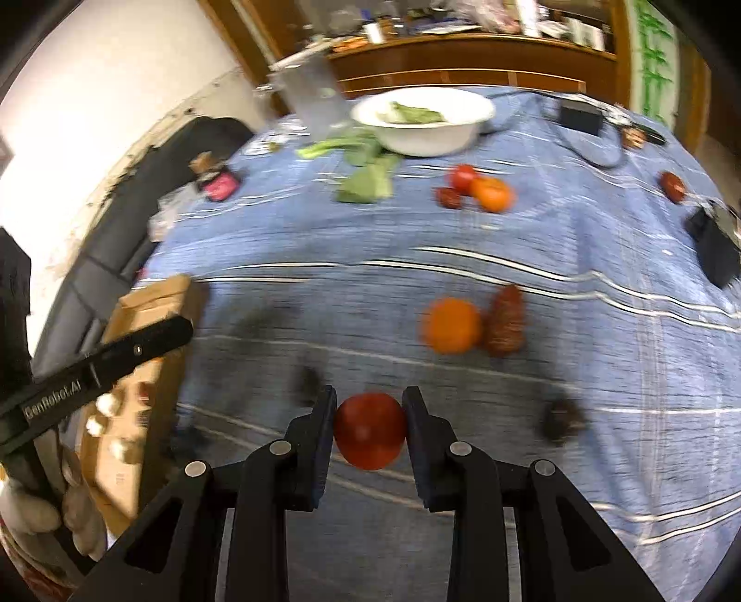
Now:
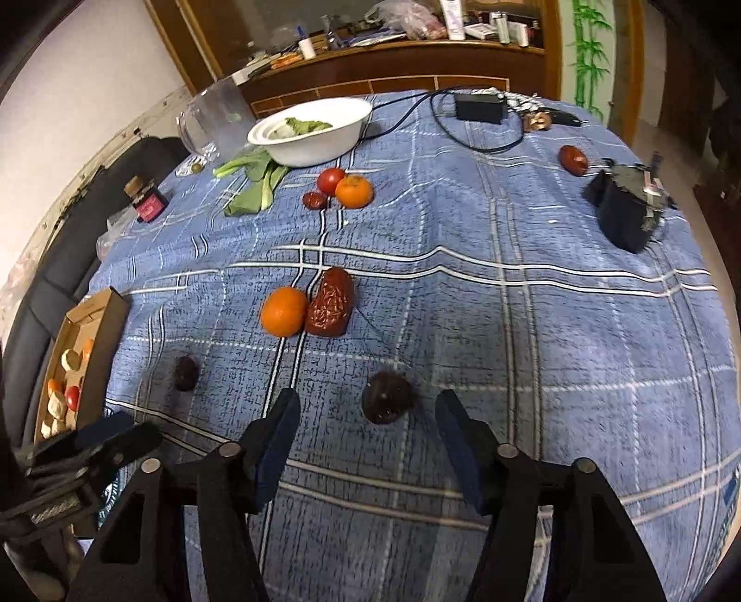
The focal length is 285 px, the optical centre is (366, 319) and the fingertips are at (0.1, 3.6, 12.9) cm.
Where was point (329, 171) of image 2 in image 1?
[461, 167]
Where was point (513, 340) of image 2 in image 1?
[646, 366]
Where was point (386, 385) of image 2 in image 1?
[574, 412]
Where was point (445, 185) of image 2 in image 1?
[589, 205]
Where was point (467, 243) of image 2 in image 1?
[611, 268]
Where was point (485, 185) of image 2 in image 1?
[612, 207]
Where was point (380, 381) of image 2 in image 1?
[568, 408]
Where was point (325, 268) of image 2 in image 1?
[481, 278]
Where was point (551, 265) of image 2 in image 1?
[669, 296]
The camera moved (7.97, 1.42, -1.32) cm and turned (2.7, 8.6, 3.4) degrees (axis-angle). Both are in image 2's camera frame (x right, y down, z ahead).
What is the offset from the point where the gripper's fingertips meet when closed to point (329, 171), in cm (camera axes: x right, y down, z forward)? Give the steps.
In image 1: (461, 167)
Lens distortion: too large to triangulate
Depth by eye ≈ 24.4 cm
Right of the camera ≈ -3.5 cm
Down from the camera ≈ -14.1 cm
Offset = (right, down, depth) - fingertips = (-3.5, -14.1, 24.4) - (0.1, 3.6, 12.9) = (-3.6, -17.7, 11.5) cm
Between the fingers? no
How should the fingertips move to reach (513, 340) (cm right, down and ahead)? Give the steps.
In image 1: (646, 366)
Lens distortion: too large to triangulate
Depth by eye ≈ 15.1 cm
Right of the camera ≈ 8.7 cm
Down from the camera ≈ 1.2 cm
Offset = (right, down, depth) - fingertips = (8.7, 1.2, 15.1) - (0.1, 3.6, 12.9) = (8.6, -2.4, 2.2) cm
Between the fingers? no
